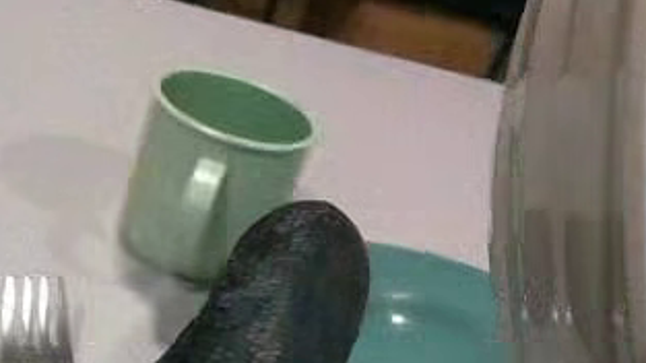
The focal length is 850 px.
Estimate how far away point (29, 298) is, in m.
0.340
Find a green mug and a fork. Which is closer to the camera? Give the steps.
Green mug: at (211, 174), depth ≈ 36.6 cm
Fork: at (40, 355), depth ≈ 31.4 cm
Comparison: 31.4 < 36.6
Closer to the camera: fork
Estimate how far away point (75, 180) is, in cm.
43.4
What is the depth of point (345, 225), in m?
0.094
